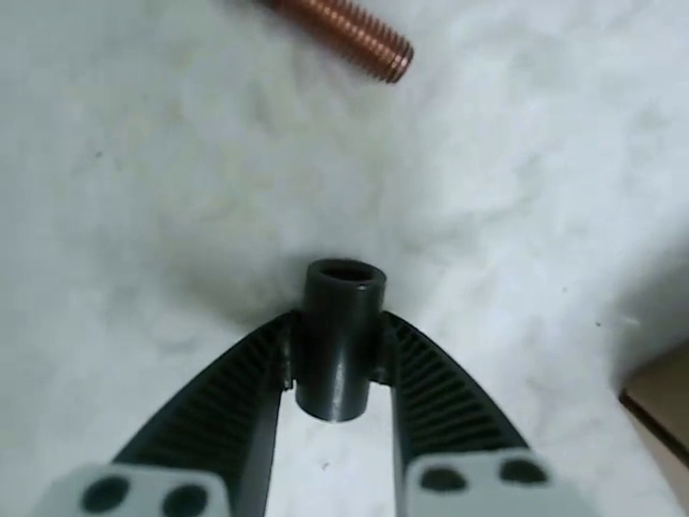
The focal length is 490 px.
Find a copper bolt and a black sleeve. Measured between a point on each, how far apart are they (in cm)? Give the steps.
Copper bolt: at (350, 32), depth ≈ 9.8 cm
Black sleeve: at (342, 335), depth ≈ 11.3 cm
Gap in the image plane ≈ 6.3 cm
Depth gap = 11.3 - 9.8 = 1.5 cm
Straight-line distance = sqrt(gap in the image plane^2 + depth gap^2) = sqrt(6.3^2 + 1.5^2) = 6.5 cm
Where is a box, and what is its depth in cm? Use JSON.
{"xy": [662, 404], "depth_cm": 12.8}
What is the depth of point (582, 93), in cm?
11.4
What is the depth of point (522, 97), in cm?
11.3
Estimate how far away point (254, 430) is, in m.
0.091
